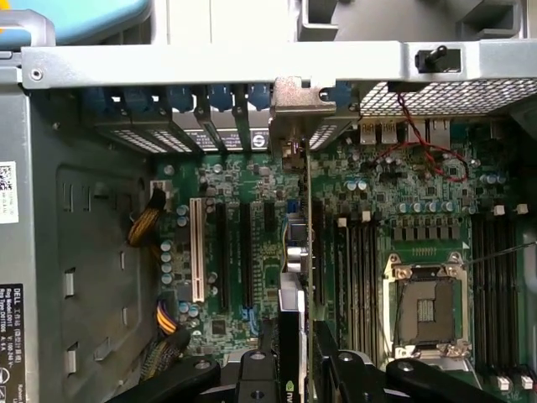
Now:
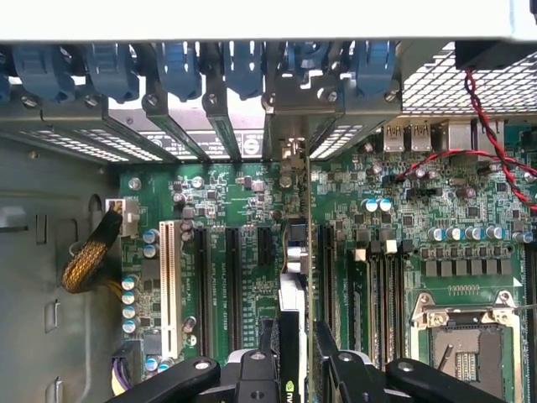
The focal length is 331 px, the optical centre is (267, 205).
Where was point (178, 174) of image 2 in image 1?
[202, 162]
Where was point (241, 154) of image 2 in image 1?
[251, 147]
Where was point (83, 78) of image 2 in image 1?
[157, 97]
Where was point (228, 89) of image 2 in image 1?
[248, 103]
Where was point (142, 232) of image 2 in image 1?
[175, 207]
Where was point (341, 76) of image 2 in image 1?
[321, 94]
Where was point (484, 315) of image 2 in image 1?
[439, 270]
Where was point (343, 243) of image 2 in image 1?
[330, 215]
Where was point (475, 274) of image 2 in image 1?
[431, 238]
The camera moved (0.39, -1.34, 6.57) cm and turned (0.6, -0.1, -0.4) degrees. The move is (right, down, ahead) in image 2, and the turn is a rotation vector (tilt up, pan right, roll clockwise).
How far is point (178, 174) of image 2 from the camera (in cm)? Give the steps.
Same point in image 1: (202, 162)
Lens distortion: small
Corrected for the turn = (202, 162) rotated by (-0.6, 0.1, 0.4) degrees = (203, 165)
Disparity in x = 203 - 178 = 25 px
Pixels from centre = 203 - 267 = -64 px
Depth = (focal length * move right - pixels from centre * move ahead) / disparity = (331 * 0.39 - (-64) * 6.57) / 25 = (129.09 - (-420.48)) / 25 = 549.57 / 25 = 22.0 cm
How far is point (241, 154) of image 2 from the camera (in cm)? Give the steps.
Same point in image 1: (251, 147)
Lens distortion: small
Corrected for the turn = (251, 147) rotated by (-0.6, 0.1, 0.4) degrees = (252, 150)
Disparity in x = 252 - 241 = 11 px
Pixels from centre = 252 - 267 = -15 px
Depth = (focal length * move right - pixels from centre * move ahead) / disparity = (331 * 0.39 - (-15) * 6.57) / 11 = (129.09 - (-98.55)) / 11 = 227.64 / 11 = 20.7 cm
